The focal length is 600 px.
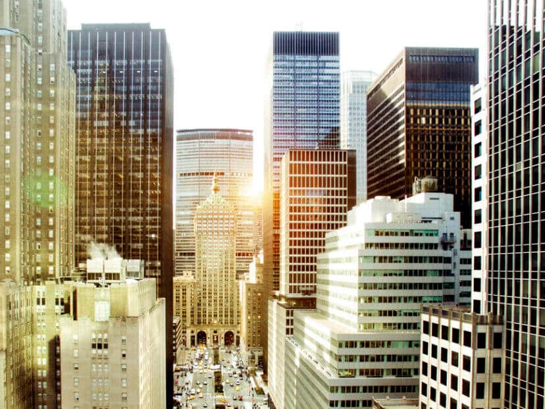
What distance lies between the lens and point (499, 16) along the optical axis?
261ft

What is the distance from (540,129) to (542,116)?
4.93 ft

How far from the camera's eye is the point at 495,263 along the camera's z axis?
257ft

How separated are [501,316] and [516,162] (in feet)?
63.6

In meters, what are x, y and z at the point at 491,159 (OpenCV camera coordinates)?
(29.31, -6.07, 80.05)

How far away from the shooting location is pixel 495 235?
3112 inches

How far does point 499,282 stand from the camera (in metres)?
77.0

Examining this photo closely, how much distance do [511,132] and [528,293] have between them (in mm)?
20076

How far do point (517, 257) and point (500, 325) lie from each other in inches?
342

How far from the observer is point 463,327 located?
76.8 meters

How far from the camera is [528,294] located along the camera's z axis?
232 ft

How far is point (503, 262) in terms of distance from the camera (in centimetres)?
7680

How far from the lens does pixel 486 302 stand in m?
79.1

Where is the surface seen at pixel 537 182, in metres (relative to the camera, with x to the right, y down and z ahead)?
(30.99, -2.53, 70.01)

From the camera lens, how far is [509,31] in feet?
252

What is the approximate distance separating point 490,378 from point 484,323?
667cm

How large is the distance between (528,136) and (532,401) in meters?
30.7

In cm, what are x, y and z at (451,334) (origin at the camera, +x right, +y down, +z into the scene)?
(2402, 1740, 7992)
